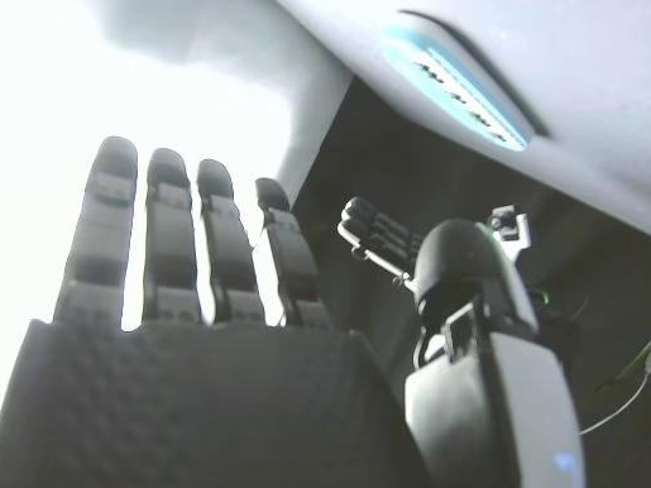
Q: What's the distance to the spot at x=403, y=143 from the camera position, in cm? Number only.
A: 86.8
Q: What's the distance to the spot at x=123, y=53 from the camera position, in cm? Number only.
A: 46.1
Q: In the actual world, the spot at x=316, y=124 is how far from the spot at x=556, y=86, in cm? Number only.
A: 42.1
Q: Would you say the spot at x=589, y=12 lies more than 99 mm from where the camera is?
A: yep
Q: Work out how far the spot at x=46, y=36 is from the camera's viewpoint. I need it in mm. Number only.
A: 405
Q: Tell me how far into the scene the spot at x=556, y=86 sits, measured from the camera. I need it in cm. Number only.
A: 35.1
